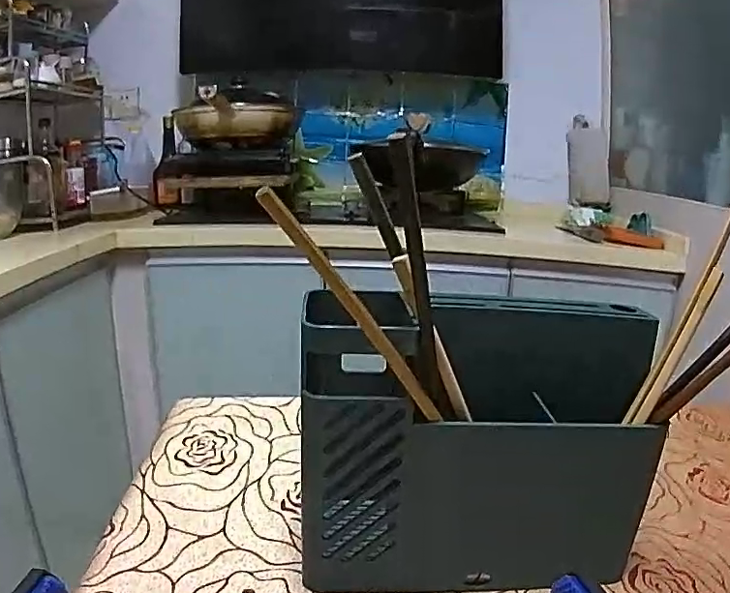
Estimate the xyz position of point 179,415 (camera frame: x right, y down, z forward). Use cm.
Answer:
(-18.0, 11.3, 55.3)

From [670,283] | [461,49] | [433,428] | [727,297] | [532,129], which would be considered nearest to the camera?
[433,428]

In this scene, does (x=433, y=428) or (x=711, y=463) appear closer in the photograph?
(x=433, y=428)

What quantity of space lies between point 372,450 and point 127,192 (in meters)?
1.27

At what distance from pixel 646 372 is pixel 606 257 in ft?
2.87

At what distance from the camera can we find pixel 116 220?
1388mm

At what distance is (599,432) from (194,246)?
38.99 inches

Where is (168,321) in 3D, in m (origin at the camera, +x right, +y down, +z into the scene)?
(-0.404, 0.045, 1.192)

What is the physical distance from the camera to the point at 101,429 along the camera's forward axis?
3.606 feet

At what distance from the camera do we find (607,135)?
158.1cm

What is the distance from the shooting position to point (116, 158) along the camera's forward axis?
5.131 feet

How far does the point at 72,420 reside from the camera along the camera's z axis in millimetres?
974

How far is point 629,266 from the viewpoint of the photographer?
1148 millimetres

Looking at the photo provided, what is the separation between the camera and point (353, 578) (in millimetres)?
317

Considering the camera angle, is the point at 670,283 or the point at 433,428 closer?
the point at 433,428

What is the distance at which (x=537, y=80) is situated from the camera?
1.60m

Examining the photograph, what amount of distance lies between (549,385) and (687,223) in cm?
101.6

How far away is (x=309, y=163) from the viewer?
1.66m

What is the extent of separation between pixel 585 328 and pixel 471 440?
0.323ft

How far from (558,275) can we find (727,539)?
0.83 meters

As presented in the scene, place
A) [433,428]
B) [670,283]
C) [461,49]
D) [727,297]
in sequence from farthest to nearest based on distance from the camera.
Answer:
[461,49] → [670,283] → [727,297] → [433,428]

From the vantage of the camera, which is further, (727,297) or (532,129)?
(532,129)

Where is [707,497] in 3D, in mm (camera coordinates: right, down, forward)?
(297, 154, 428)
